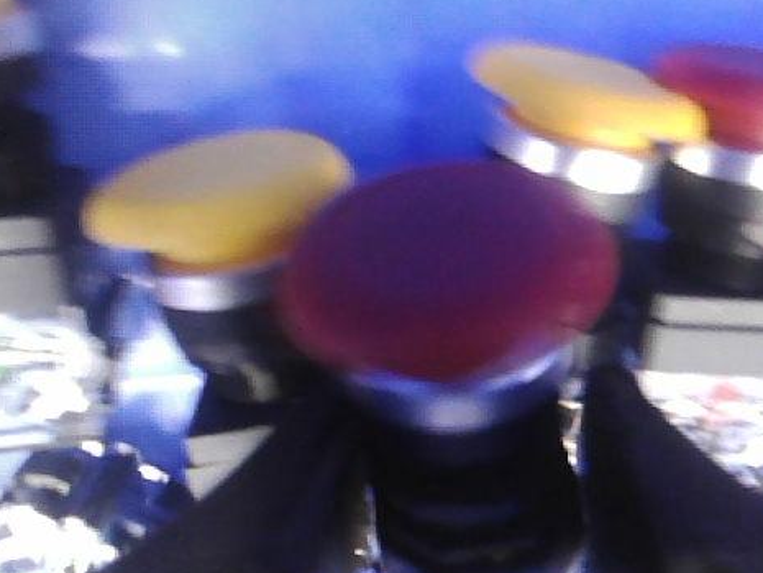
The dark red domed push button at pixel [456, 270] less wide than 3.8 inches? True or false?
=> True
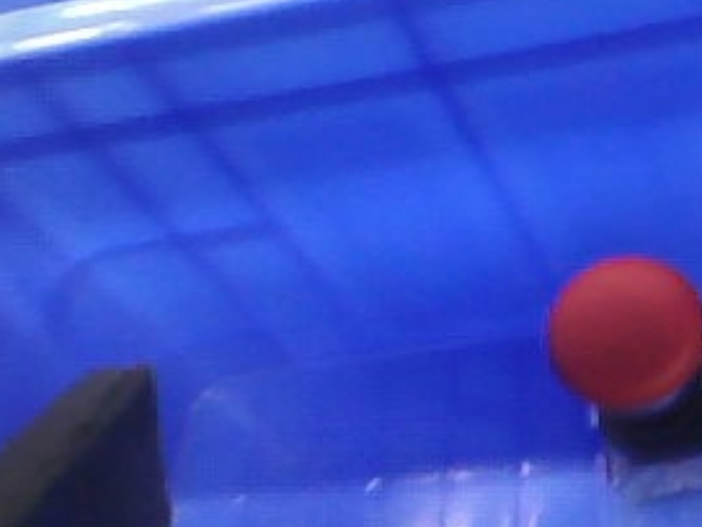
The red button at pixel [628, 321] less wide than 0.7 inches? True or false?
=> False
